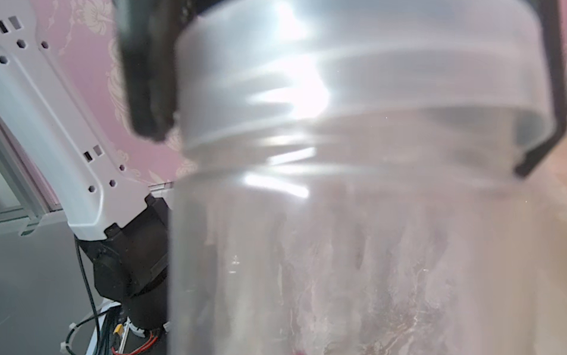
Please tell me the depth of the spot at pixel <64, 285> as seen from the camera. 596 mm, roughly.
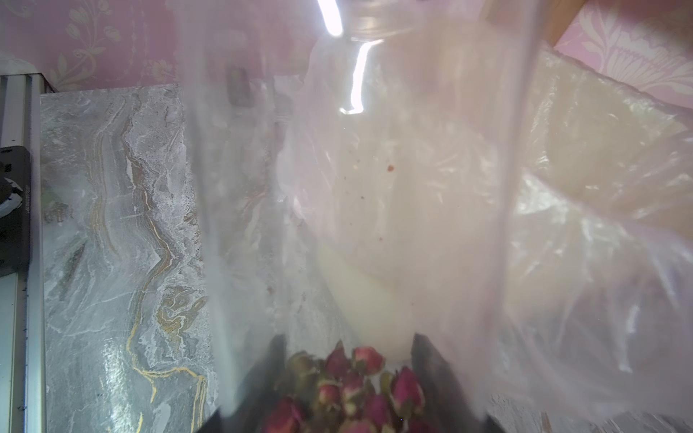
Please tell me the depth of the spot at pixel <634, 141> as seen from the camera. 182 mm, roughly.
